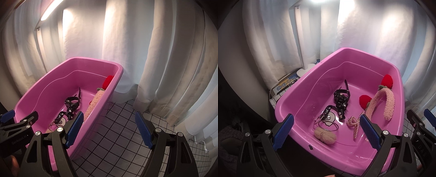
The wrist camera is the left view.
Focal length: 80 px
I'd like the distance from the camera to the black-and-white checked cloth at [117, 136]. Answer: about 29.2 cm
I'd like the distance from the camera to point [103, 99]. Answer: about 17.3 cm
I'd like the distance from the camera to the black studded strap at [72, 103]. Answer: about 33.0 cm
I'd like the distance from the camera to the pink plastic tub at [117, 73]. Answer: about 24.2 cm
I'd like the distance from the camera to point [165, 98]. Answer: about 27.7 cm
